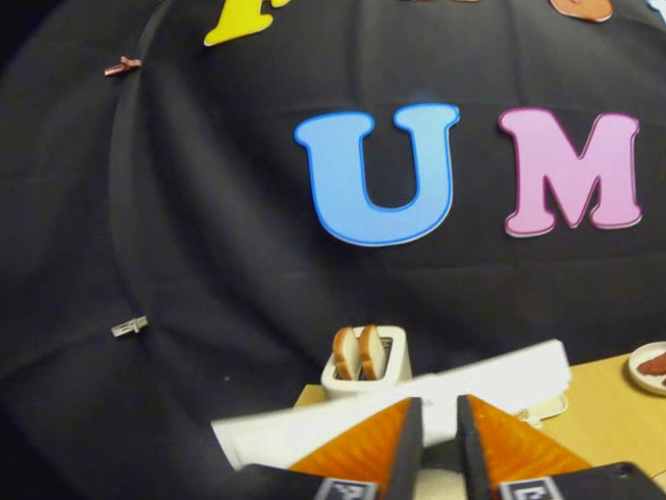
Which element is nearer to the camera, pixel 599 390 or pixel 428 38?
pixel 599 390

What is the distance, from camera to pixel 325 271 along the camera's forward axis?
668mm

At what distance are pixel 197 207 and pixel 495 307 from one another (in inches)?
27.44

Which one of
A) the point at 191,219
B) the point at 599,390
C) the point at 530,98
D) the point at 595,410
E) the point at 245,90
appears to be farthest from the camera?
the point at 191,219

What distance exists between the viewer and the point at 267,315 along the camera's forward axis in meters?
0.717

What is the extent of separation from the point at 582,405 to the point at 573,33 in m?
0.894

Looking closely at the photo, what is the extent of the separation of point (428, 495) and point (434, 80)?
2.570 ft

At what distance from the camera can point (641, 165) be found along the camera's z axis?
1.456ft

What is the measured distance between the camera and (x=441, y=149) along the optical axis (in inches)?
22.39

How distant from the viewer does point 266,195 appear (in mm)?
660

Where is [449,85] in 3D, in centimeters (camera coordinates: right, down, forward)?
(20.3, -37.1, 53.5)

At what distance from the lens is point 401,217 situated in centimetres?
61.5

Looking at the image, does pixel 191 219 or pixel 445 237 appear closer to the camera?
pixel 445 237

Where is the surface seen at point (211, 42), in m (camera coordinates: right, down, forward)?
(-0.347, -0.544, 0.600)

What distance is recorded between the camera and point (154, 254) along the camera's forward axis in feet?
2.402

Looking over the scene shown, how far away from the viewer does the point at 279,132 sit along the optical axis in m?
0.623

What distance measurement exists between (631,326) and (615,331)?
0.161 ft

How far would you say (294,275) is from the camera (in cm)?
68.2

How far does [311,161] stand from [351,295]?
31.5 cm

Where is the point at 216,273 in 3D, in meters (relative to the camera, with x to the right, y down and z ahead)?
(-0.272, 0.060, 0.717)

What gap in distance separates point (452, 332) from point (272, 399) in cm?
51.7

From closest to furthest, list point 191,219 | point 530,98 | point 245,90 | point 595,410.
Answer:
point 595,410
point 530,98
point 245,90
point 191,219
